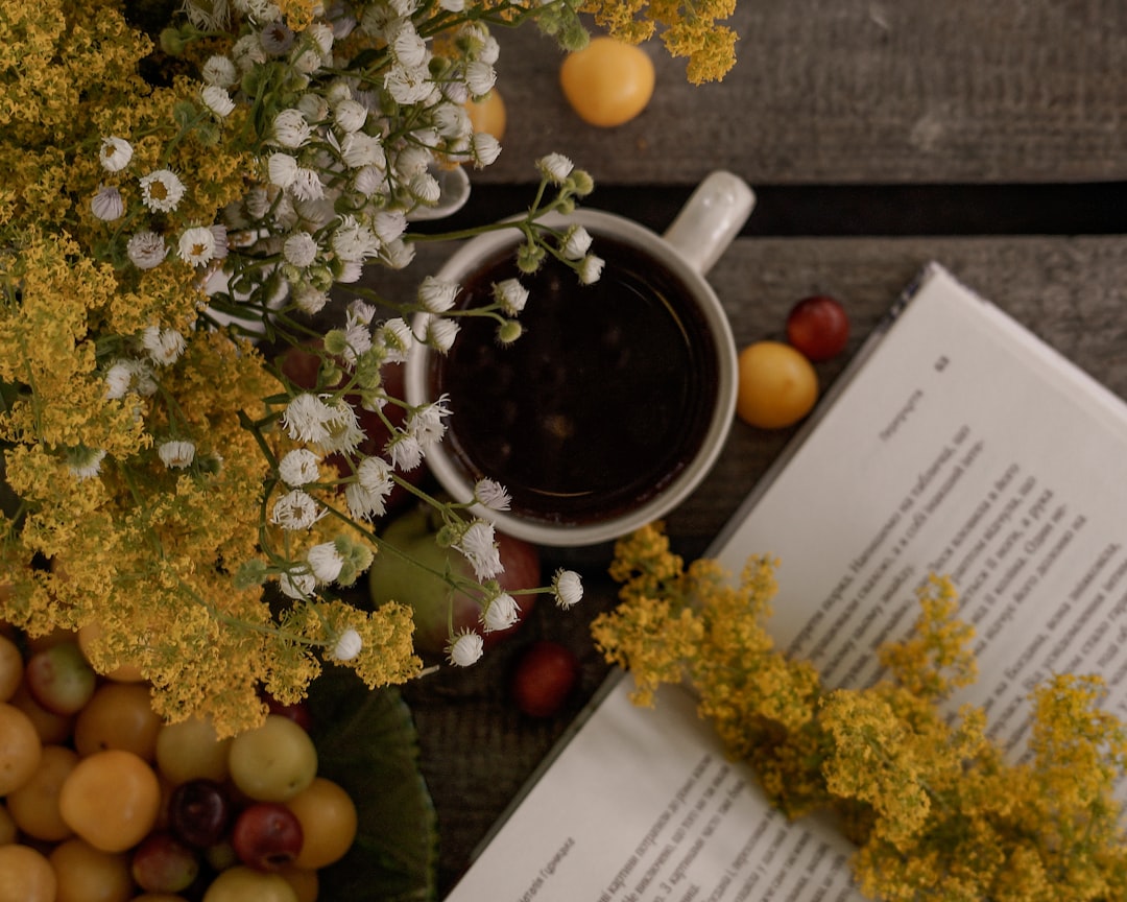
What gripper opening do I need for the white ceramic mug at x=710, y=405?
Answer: Approximately 89 mm
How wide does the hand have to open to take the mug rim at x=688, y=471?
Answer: Approximately 88 mm
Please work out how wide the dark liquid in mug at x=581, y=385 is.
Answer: Approximately 77 mm
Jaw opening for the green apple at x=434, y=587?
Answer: Approximately 45 mm
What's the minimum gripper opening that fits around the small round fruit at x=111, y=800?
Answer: Approximately 26 mm
